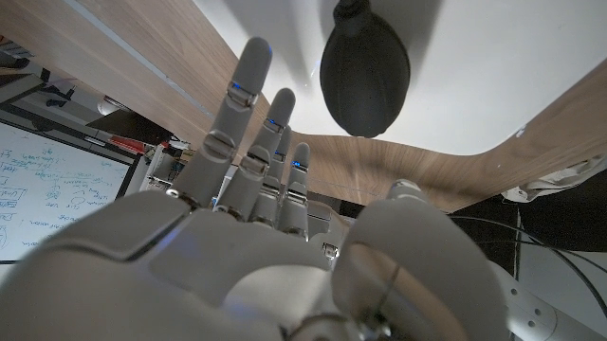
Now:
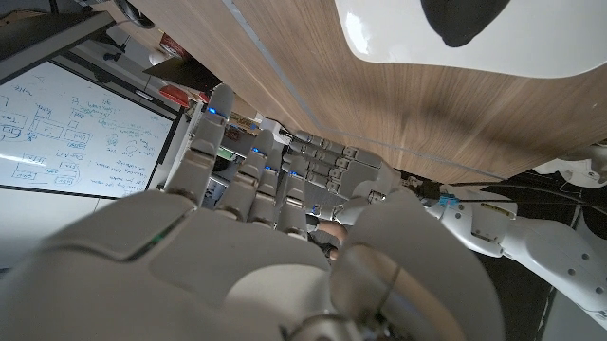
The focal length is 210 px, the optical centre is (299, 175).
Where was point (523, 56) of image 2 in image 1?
[429, 138]
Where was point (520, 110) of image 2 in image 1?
[444, 167]
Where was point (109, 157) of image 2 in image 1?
[48, 213]
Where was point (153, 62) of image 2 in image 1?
[102, 112]
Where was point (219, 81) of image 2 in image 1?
[172, 134]
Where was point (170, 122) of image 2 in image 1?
[126, 167]
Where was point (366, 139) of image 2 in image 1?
[325, 182]
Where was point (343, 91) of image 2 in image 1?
[293, 147]
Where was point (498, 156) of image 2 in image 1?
[439, 197]
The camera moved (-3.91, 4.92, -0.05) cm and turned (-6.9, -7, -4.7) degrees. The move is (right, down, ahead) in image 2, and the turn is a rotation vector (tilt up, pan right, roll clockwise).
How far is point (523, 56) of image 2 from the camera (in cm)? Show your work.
Match in image 1: (429, 138)
Lens distortion: small, but non-square pixels can throw off triangulation
Depth by eye: about 17.7 cm
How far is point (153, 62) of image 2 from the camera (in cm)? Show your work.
Match in image 1: (102, 112)
Lens distortion: small, but non-square pixels can throw off triangulation
Depth by eye: about 97.9 cm
